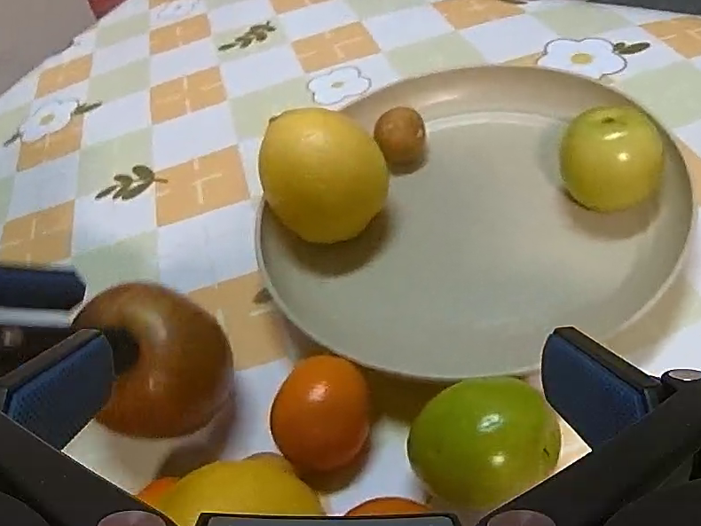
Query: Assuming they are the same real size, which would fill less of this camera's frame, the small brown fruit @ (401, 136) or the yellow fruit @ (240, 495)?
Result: the small brown fruit
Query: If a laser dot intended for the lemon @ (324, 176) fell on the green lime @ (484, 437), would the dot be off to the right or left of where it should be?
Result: right
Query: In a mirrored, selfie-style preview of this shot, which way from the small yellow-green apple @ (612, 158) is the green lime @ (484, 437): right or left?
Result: right
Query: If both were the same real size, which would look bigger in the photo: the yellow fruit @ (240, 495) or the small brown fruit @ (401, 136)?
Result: the yellow fruit
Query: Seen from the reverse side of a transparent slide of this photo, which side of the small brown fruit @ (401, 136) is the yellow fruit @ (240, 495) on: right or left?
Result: right
